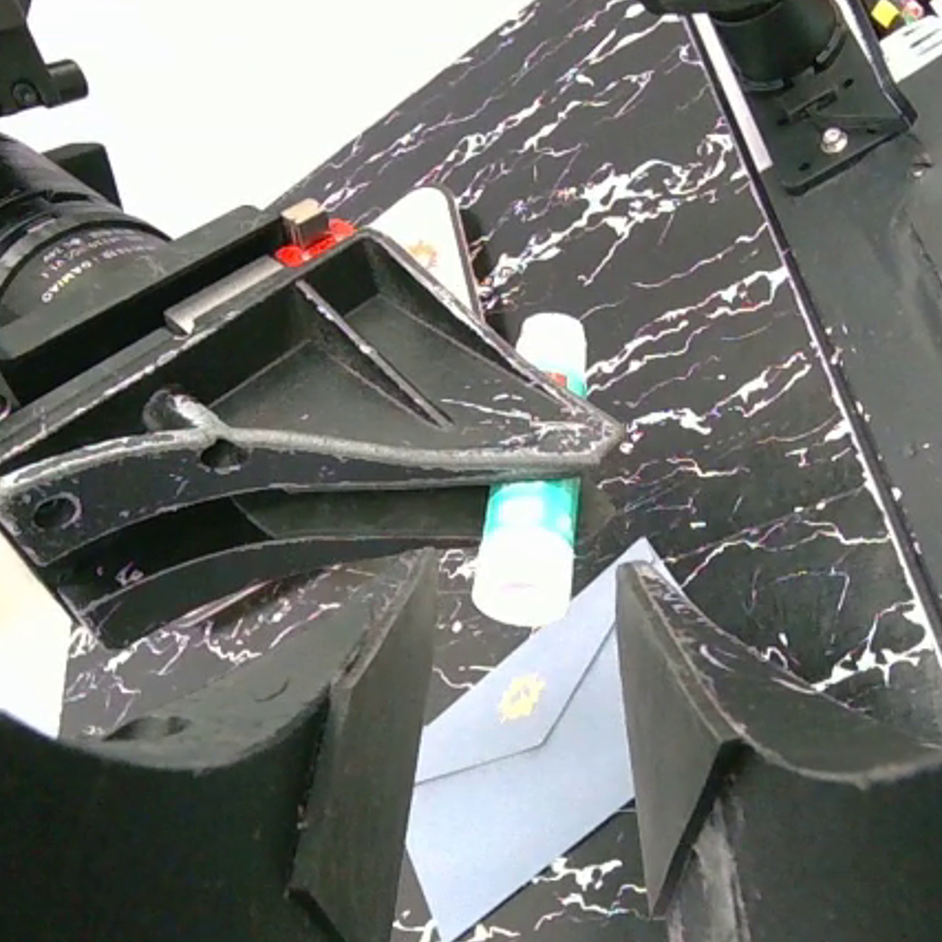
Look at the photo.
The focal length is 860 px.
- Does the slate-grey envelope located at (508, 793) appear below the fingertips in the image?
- Yes.
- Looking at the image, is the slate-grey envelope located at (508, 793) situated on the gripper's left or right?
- Should be left.
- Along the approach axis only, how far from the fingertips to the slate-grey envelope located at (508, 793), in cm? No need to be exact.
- About 9 centimeters, forward only.
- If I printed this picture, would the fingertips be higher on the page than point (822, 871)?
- Yes.
